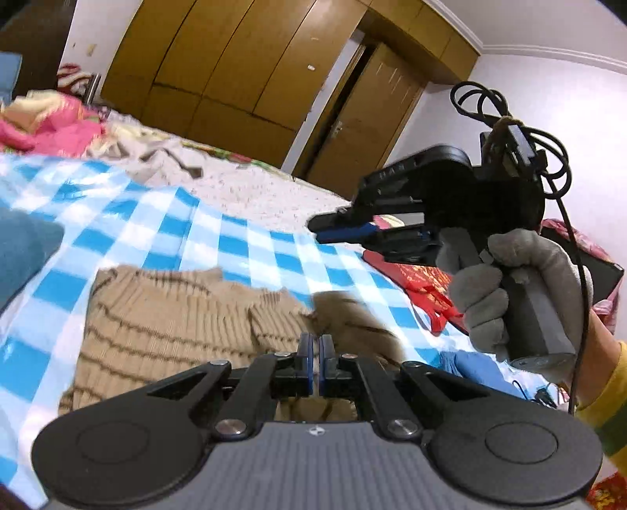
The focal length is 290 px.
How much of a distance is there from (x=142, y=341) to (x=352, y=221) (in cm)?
20.6

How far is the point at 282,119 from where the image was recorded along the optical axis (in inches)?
79.83

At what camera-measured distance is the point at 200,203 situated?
54.1cm

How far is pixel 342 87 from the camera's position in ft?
8.014

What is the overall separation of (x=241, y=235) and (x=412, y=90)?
300.2cm

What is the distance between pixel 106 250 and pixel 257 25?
84.71 inches

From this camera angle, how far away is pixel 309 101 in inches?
79.34

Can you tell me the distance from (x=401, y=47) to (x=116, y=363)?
123.64 inches

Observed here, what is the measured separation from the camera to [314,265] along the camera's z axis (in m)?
0.591

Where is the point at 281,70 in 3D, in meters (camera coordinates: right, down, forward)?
(-0.265, -1.517, 1.797)

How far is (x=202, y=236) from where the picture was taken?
1.532 ft

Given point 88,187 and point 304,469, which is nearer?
point 304,469

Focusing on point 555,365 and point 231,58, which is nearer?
point 555,365

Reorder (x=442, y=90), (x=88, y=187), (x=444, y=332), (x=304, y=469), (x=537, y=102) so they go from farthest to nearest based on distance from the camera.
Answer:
(x=442, y=90) → (x=537, y=102) → (x=444, y=332) → (x=88, y=187) → (x=304, y=469)

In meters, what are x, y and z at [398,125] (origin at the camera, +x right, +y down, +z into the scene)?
(0.875, -1.586, 2.774)

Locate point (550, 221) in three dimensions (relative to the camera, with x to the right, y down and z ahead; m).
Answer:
(1.425, -0.312, 1.338)

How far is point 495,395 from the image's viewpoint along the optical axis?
0.065 m

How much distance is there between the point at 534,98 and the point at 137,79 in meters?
3.126

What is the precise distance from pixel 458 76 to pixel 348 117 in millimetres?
1246

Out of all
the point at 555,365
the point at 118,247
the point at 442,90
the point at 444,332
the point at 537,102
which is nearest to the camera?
the point at 555,365

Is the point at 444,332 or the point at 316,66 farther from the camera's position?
the point at 316,66

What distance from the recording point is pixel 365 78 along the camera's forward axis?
2.338 meters

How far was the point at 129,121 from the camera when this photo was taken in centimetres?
88.6
